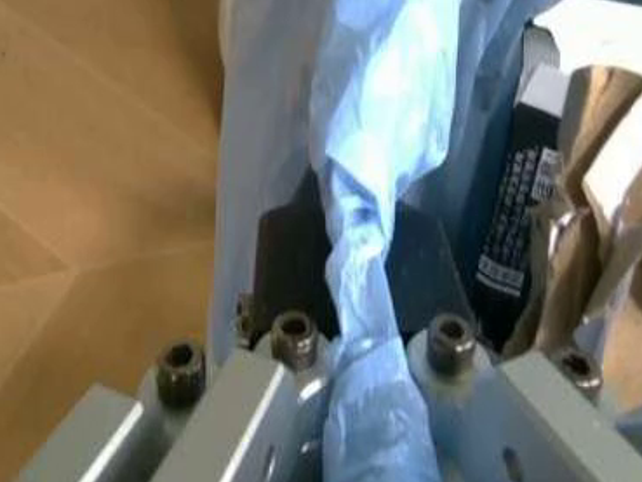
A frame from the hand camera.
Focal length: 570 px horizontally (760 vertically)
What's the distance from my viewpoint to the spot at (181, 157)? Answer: 53.4 centimeters.
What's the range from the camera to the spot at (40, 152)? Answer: 50.3 centimeters.
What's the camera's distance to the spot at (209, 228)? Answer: 50.9 centimeters.
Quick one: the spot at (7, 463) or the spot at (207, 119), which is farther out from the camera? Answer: The spot at (207, 119).
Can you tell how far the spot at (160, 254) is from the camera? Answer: 49.0 centimeters.
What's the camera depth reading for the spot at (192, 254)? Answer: 49.7 centimeters.
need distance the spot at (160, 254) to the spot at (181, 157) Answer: 8.2 centimeters.
